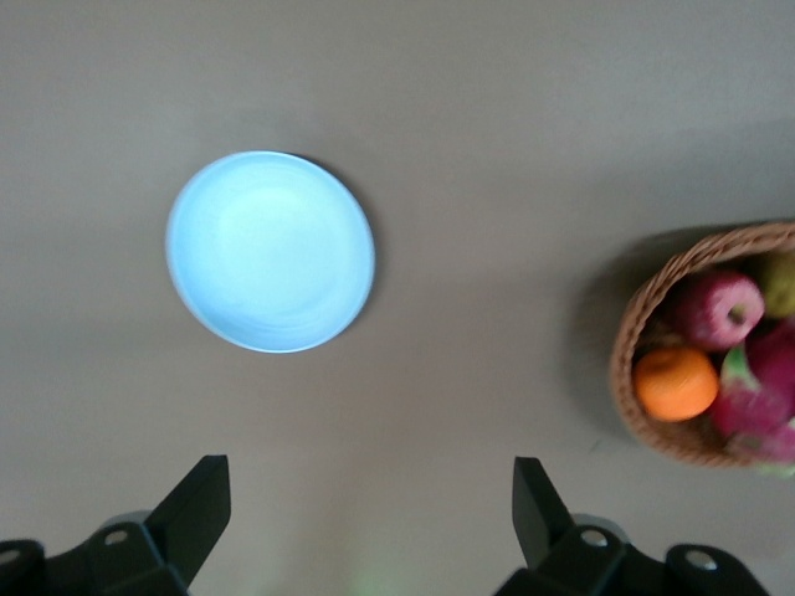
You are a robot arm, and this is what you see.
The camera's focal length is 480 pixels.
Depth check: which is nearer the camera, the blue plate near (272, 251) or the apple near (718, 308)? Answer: The apple.
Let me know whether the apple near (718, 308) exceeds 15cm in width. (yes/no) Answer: No.
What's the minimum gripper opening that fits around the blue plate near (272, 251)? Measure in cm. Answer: 20.2cm.
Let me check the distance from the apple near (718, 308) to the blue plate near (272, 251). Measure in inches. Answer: 16.2in.
